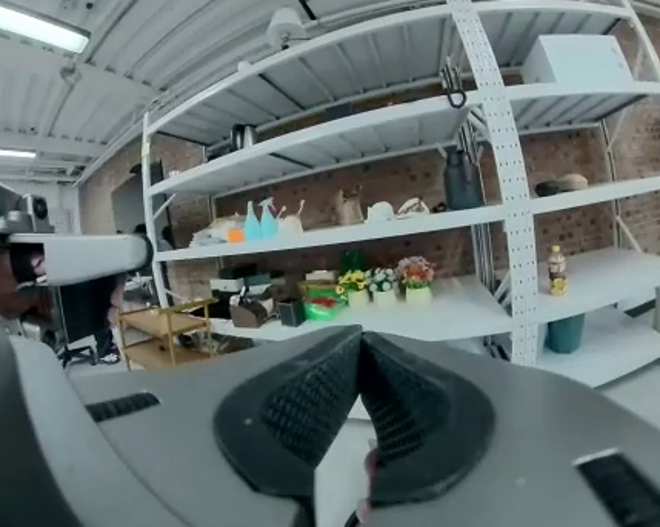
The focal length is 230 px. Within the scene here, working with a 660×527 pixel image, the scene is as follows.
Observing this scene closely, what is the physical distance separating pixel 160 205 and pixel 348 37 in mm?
1672

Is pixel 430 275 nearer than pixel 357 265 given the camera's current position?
Yes

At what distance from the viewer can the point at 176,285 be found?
7.915 ft

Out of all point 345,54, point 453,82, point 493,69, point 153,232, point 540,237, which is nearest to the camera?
point 493,69

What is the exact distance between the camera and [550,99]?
0.538m

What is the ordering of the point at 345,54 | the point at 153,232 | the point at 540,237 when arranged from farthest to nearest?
the point at 153,232 > the point at 540,237 > the point at 345,54

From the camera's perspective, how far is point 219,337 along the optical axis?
1.563m

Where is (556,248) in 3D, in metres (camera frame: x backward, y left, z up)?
(-0.683, -0.899, 0.020)

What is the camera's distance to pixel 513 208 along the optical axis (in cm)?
62.7

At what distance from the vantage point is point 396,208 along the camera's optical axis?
140.1 centimetres

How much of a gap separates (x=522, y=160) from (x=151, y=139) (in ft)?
11.155

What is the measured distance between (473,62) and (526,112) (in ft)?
1.540

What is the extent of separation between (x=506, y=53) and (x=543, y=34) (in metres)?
0.240

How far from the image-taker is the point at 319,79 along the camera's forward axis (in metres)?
1.031

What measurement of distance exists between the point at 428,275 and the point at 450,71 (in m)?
1.239

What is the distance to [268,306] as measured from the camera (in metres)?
1.259

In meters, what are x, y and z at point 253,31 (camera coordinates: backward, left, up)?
(-1.428, 0.783, 2.007)

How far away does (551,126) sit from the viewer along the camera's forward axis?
2.799ft

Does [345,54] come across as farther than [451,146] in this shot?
No

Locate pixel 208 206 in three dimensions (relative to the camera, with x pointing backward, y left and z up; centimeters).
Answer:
(-192.9, 108.1, 46.5)

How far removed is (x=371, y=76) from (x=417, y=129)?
508 millimetres

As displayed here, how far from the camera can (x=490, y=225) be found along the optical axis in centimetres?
121.0

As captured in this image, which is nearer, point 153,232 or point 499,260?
point 499,260
